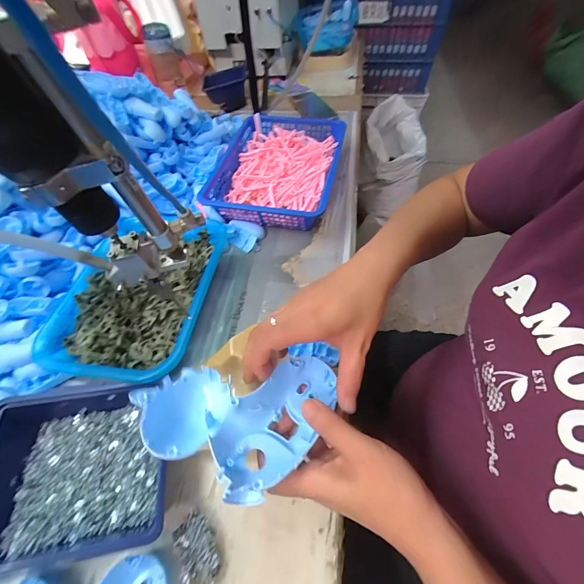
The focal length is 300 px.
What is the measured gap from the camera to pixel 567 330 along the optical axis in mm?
188

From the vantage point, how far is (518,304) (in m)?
0.214

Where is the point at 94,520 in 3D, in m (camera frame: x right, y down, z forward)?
(-0.188, 0.217, 0.284)

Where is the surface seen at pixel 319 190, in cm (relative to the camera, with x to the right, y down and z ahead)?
(4.7, -17.9, 52.4)

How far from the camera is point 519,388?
0.639 ft

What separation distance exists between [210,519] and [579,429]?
0.313 metres

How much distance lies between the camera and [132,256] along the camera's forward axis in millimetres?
204

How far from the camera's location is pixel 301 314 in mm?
249

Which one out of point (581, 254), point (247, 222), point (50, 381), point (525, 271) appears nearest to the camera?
point (581, 254)

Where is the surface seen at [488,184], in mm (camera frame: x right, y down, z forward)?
(198, -108, 301)

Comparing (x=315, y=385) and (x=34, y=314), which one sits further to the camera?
(x=34, y=314)

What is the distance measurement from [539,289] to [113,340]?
42.7 cm

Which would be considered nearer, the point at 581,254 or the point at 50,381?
the point at 581,254

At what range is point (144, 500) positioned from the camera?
29.3 centimetres

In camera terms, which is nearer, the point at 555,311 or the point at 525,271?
the point at 555,311

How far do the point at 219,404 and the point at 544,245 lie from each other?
280 millimetres

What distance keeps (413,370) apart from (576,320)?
26.6 centimetres

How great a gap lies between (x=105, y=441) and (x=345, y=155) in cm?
63.4

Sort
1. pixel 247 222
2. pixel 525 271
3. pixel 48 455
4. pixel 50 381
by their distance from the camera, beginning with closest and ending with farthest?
pixel 525 271 < pixel 48 455 < pixel 50 381 < pixel 247 222

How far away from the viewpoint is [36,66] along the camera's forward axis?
11.6cm

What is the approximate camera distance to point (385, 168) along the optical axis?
3.564 feet

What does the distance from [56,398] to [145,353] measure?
92 mm

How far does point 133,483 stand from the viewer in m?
0.302
